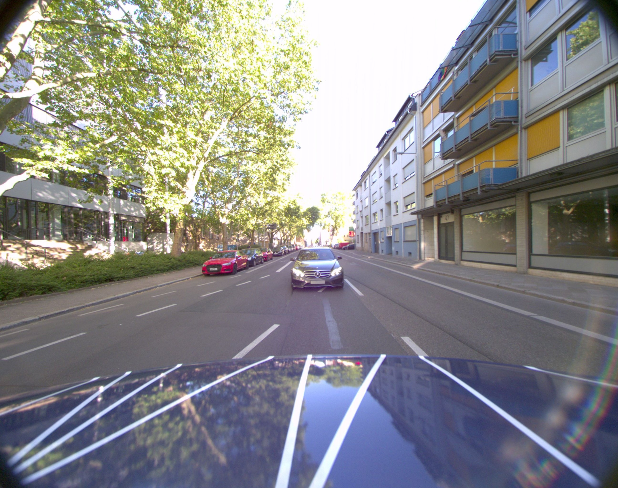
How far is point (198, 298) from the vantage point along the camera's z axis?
24.2 ft

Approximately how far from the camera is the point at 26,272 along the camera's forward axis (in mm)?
8180

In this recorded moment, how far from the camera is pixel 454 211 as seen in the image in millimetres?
13329

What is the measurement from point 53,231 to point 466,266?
3226cm

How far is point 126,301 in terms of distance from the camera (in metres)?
7.64

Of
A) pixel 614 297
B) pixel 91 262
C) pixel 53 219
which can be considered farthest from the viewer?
pixel 53 219

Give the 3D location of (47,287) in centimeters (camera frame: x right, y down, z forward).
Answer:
(-863, 136, 713)

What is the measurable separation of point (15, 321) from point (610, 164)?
52.0 ft

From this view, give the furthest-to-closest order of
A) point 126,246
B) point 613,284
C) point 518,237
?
point 126,246, point 518,237, point 613,284

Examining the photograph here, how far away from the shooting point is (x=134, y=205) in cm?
2614

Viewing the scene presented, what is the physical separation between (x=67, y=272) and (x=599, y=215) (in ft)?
87.9

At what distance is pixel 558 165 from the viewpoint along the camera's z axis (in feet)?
25.4

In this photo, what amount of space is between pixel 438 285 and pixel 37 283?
14137 millimetres

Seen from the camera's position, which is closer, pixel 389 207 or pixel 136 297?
pixel 136 297

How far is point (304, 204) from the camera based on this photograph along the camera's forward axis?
50.2 metres

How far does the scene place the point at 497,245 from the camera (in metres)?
12.8

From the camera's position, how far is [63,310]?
6241mm

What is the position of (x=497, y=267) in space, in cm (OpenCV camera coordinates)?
(891, 100, 1033)

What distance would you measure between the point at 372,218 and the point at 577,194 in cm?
2507

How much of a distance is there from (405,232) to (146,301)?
65.6ft

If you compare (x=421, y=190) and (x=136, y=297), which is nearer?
(x=136, y=297)

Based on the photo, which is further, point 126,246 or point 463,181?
point 126,246

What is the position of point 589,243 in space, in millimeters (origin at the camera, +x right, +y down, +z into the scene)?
(16294, -180, 12667)
